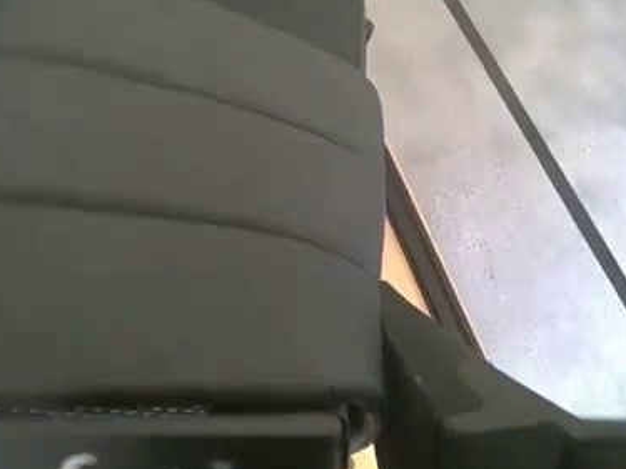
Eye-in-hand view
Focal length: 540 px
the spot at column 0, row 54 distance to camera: 68 millimeters
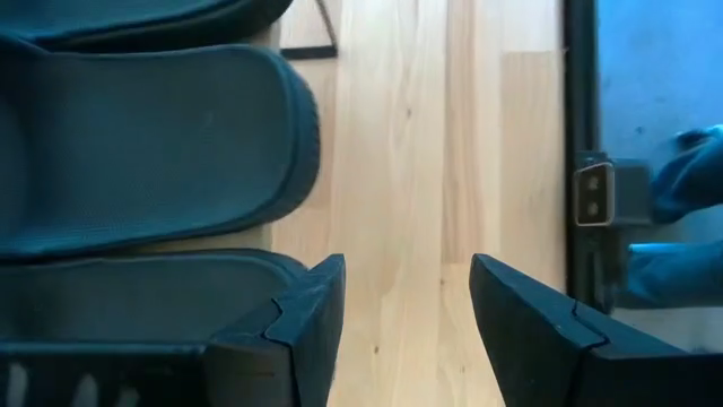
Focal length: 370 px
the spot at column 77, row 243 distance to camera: 143 millimeters
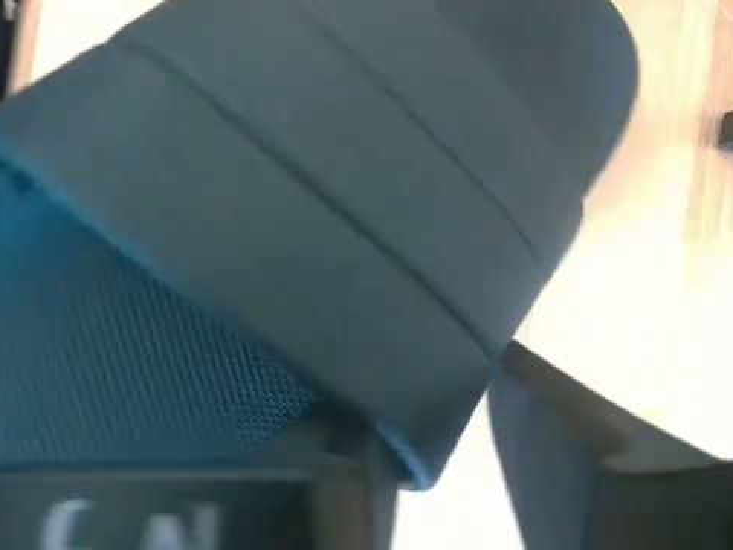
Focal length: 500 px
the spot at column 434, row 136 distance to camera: 86 millimeters
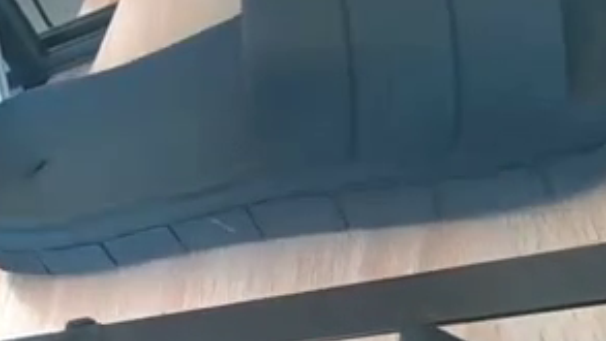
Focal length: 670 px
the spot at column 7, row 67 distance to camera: 692 millimeters
